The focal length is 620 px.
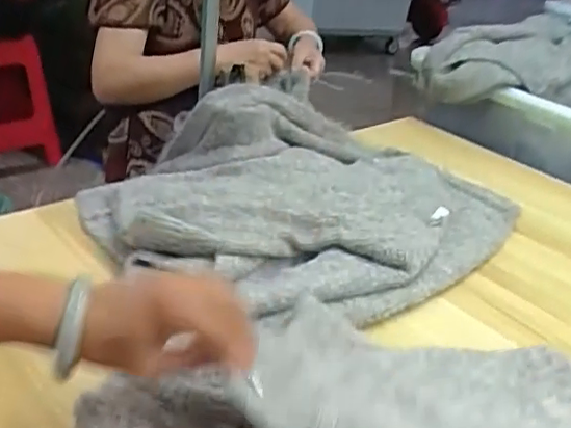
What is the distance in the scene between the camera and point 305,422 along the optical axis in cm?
37.0

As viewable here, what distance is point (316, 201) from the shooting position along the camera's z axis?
2.468ft

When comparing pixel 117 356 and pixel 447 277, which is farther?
pixel 447 277

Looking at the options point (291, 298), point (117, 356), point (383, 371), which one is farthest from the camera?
point (291, 298)

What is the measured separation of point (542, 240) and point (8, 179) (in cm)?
190.8

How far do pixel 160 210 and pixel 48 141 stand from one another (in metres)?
1.644

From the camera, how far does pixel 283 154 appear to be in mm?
843

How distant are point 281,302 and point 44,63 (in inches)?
68.98

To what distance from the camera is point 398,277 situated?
667mm

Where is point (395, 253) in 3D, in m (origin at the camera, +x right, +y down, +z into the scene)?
(0.120, 0.044, 0.678)

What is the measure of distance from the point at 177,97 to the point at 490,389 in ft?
2.584

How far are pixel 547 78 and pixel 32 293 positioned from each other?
1.079m

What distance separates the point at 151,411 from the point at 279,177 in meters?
0.403

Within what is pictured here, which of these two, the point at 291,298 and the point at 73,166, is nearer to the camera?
the point at 291,298

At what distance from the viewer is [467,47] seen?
1.171m

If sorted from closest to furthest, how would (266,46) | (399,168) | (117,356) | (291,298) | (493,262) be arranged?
(117,356) → (291,298) → (493,262) → (399,168) → (266,46)

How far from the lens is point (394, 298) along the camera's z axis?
652 mm

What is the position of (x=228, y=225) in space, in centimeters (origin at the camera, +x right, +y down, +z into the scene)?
(-6.1, 1.3, 66.9)

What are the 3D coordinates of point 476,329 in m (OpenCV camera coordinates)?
(0.200, 0.121, 0.651)

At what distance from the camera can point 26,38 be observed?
1.930 m

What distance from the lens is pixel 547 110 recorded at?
105.0cm

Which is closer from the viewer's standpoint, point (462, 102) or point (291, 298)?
point (291, 298)

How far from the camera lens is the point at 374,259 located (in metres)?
0.667
